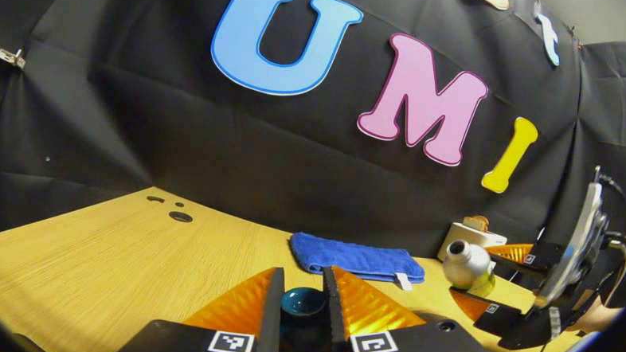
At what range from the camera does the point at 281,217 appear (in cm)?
68.4

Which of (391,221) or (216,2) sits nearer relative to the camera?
(216,2)

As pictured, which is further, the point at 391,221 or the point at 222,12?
the point at 391,221

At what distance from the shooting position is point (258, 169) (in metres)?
0.638

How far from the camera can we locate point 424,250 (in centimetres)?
77.1

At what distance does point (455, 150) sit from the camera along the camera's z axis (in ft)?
2.197

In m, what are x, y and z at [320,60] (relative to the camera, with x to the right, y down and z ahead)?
(0.019, -0.314, 0.566)

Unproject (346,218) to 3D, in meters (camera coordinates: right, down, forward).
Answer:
(0.092, 0.134, 0.698)

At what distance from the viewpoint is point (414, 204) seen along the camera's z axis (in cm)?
70.9

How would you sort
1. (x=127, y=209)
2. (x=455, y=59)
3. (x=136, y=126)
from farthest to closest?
1. (x=455, y=59)
2. (x=136, y=126)
3. (x=127, y=209)

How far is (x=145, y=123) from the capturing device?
1.804ft

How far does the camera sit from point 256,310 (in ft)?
0.296

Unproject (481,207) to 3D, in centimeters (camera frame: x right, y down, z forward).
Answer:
(57.2, 13.6, 73.7)

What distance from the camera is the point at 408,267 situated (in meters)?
0.558

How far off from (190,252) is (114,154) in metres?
0.421

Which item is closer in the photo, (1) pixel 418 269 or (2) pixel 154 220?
(2) pixel 154 220

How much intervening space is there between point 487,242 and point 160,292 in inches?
30.74

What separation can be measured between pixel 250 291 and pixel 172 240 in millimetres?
379

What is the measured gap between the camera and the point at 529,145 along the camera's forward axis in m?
0.672

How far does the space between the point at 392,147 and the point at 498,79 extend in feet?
1.601

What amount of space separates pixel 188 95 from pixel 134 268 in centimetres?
46.9

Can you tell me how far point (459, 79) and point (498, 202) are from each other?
1.652 feet

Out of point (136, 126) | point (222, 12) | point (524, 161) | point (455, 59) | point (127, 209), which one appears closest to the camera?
point (127, 209)
